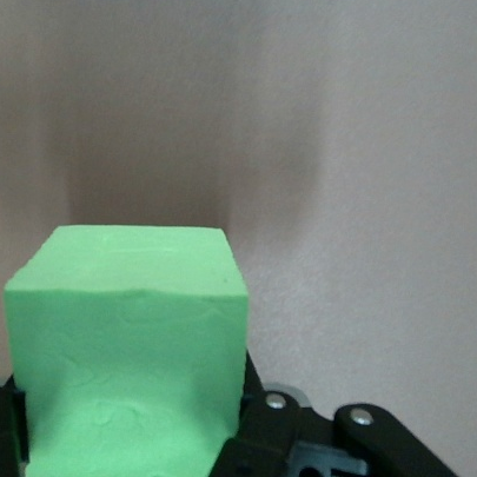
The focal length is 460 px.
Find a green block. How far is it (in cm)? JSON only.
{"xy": [126, 315], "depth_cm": 10.8}
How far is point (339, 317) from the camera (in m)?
0.197
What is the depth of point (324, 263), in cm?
19.4
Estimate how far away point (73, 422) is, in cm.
11.6
